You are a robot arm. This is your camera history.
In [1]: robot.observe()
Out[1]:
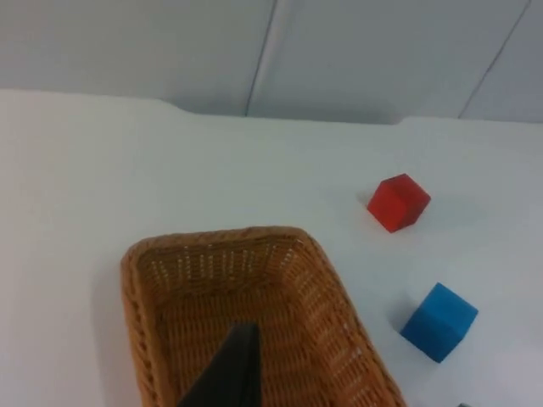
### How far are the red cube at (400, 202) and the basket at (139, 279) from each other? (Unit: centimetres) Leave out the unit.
34.3

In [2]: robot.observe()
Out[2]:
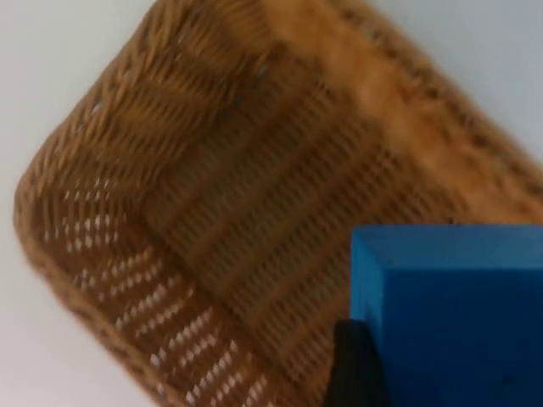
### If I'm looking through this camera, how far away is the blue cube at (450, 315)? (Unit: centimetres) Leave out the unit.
9.8

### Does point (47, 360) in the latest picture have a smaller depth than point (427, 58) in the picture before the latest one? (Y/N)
Y.

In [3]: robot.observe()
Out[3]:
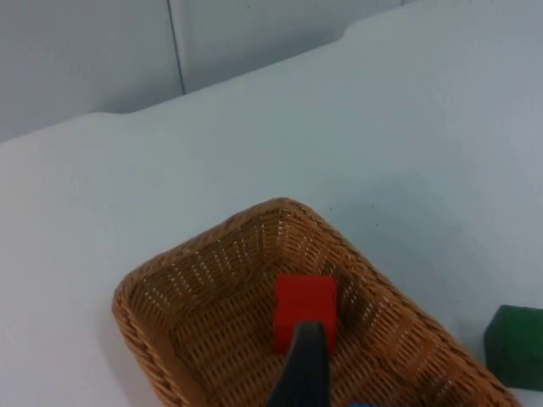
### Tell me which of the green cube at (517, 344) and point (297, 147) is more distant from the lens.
point (297, 147)

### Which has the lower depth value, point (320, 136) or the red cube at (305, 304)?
red cube at (305, 304)

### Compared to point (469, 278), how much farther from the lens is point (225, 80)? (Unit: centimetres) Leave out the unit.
26.2

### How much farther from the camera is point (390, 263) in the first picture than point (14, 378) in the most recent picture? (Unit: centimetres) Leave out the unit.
18.6

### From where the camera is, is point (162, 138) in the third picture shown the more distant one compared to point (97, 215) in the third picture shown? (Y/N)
Y.

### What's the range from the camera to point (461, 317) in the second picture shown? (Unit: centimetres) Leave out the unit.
9.8

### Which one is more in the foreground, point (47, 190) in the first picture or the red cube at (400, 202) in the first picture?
point (47, 190) in the first picture

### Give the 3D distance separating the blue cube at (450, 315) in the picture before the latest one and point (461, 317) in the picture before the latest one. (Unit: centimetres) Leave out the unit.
0.2

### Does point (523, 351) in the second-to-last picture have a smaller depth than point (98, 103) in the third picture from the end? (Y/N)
Y.

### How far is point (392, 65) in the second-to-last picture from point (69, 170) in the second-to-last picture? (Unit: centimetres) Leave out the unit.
15.8

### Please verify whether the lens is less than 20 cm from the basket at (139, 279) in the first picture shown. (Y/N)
N.

